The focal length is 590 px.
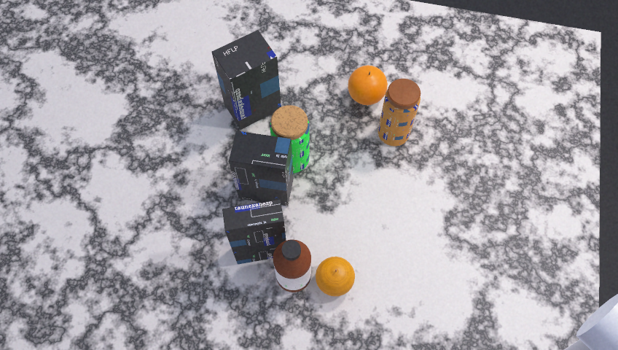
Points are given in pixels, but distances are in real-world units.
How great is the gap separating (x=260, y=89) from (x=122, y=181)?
0.322 meters

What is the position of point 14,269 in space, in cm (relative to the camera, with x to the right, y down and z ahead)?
(-53.1, 17.0, 105.7)

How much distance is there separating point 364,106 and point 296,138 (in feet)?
0.785

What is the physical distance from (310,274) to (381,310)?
5.47 inches

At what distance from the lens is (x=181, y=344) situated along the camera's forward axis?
100.0 cm

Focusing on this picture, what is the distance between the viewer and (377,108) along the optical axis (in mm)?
1203

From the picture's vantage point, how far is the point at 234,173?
101.5cm

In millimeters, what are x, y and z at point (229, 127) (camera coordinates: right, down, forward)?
(-160, -95, 1183)

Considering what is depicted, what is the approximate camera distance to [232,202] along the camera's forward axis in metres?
1.113

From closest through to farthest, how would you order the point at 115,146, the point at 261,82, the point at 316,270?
1. the point at 316,270
2. the point at 261,82
3. the point at 115,146

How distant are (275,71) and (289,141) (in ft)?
0.536

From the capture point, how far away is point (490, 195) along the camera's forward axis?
1.118 meters

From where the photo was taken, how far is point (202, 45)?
1272 mm

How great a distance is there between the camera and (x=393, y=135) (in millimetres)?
1123

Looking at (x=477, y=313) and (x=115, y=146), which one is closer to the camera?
(x=477, y=313)

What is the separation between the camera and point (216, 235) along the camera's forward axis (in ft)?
3.558

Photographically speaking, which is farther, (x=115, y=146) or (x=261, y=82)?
(x=115, y=146)

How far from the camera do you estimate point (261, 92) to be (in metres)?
1.111

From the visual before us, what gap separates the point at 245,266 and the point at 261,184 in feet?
0.507

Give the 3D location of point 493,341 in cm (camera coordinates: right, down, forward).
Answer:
(31.6, 28.5, 100.1)

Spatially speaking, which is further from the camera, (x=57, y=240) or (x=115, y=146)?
(x=115, y=146)

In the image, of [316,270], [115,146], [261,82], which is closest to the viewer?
[316,270]

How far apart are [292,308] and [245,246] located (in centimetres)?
14.4
